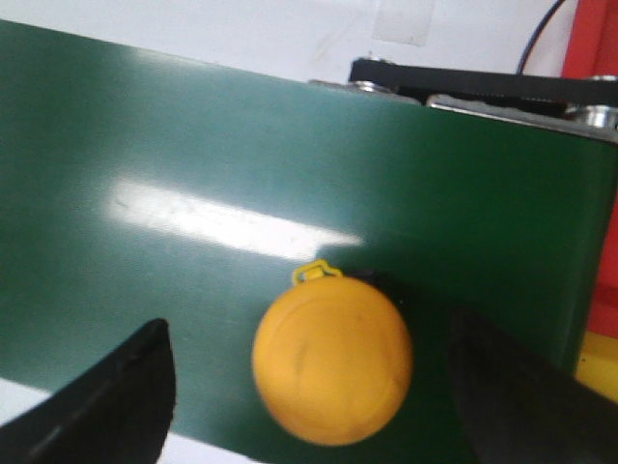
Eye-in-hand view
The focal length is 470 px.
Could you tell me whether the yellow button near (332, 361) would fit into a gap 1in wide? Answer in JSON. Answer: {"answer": false}
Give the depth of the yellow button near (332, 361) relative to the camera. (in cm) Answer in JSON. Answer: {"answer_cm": 13.0}
